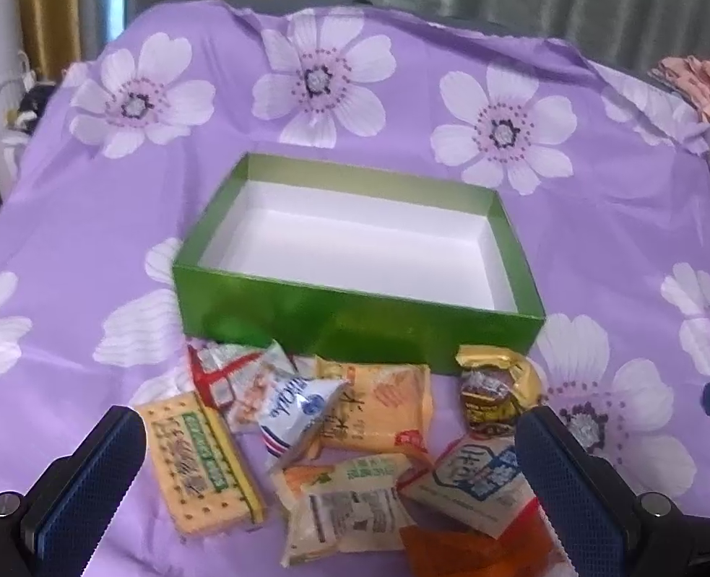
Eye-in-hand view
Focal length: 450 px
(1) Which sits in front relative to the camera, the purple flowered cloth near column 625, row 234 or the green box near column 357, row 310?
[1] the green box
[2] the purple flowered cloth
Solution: [1]
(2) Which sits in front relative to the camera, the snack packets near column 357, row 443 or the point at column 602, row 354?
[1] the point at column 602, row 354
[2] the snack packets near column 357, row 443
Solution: [2]
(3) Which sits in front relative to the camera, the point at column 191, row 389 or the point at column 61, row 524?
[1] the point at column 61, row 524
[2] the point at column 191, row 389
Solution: [1]
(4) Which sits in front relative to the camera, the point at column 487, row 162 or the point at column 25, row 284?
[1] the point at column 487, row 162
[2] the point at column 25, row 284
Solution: [2]
